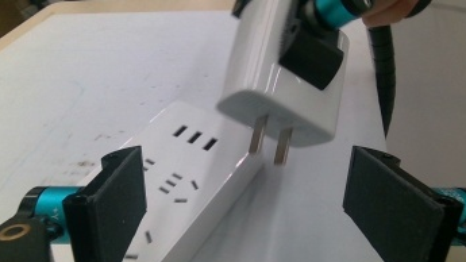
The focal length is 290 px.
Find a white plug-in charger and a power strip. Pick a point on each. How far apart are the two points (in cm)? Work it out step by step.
White plug-in charger: pixel (272, 100), depth ≈ 11.2 cm
Power strip: pixel (201, 168), depth ≈ 19.4 cm
Offset across the image ≈ 4.2 cm
Depth offset = 19.4 - 11.2 = 8.2 cm
Straight-line distance = sqrt(offset across the image^2 + depth offset^2) = sqrt(4.2^2 + 8.2^2) = 9.2 cm
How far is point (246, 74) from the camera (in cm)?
11.4
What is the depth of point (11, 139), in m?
0.285
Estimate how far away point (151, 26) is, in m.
0.424
